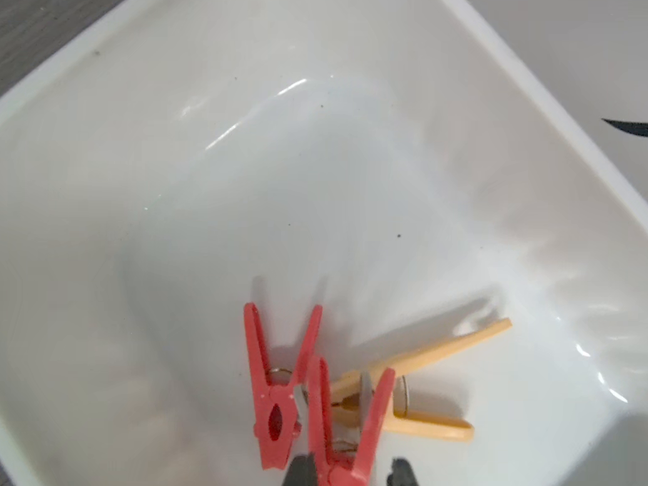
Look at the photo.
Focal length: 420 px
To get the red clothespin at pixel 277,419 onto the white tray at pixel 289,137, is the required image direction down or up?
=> up
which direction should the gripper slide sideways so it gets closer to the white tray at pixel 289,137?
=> left
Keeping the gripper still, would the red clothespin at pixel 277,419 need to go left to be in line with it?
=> No.
